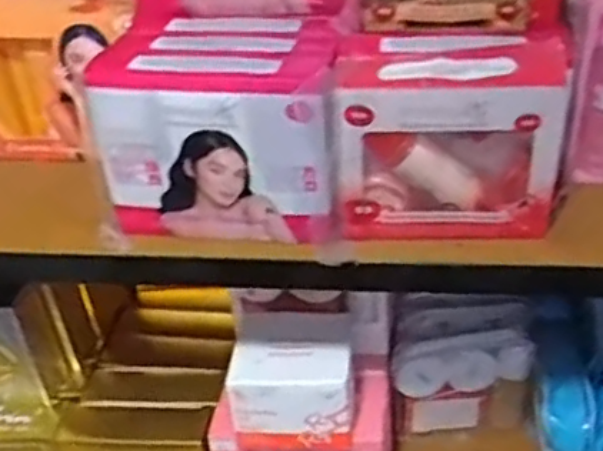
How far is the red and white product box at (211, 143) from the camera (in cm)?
51.8
